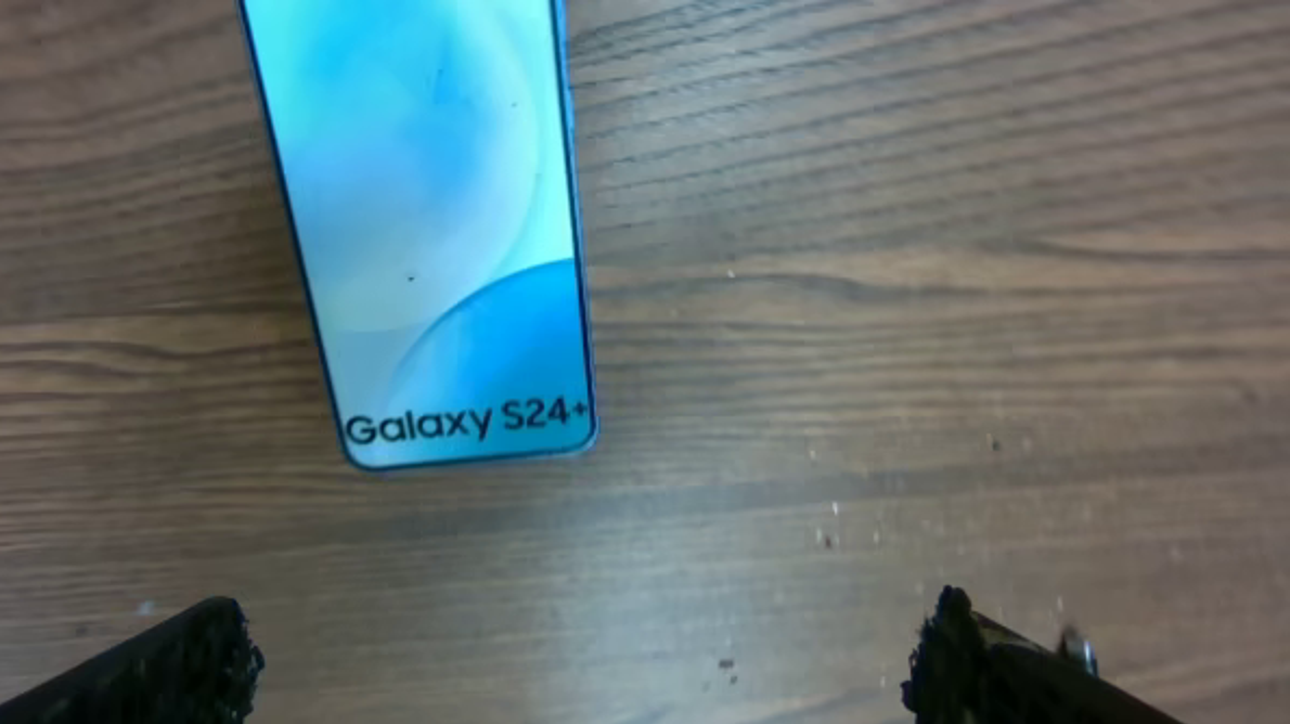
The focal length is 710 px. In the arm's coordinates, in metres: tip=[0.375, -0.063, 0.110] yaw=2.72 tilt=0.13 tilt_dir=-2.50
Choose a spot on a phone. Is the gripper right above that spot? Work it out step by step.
Phone: at (415, 94)
Where the gripper would land: (570, 378)
Gap right in the picture ~ -0.038 m
Gap up in the picture ~ 0.074 m
Picture right, in the arm's axes = (cos(yaw), sin(yaw)) = (cos(2.72), sin(2.72)) = (-0.912, 0.409)
Picture up, in the arm's axes = (-sin(yaw), cos(yaw)) = (-0.409, -0.912)
Move = gap right * picture right + gap up * picture up = -0.038 * (-0.912, 0.409) + 0.074 * (-0.409, -0.912) = (0.004, -0.083) m
New position = tip + move = (0.375, -0.063) + (0.004, -0.083) = (0.379, -0.146) m
Length of the move = sqrt(0.004**2 + (-0.083)**2) = 0.083 m
Lined up (within 0.02 m)? 0.083 >= 0.02, so no
